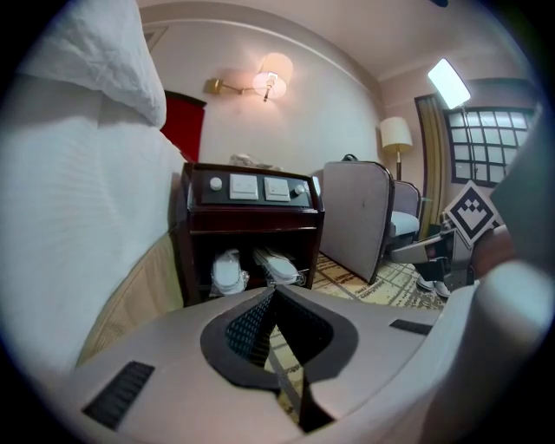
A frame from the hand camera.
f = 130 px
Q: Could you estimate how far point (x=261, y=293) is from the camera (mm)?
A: 95 millimetres
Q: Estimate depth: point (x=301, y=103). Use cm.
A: 89.4 centimetres
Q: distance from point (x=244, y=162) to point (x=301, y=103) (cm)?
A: 96.7 centimetres
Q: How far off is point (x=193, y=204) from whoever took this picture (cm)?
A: 33.4 centimetres
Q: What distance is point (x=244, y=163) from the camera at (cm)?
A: 44.9 centimetres
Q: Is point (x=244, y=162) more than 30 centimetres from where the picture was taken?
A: Yep
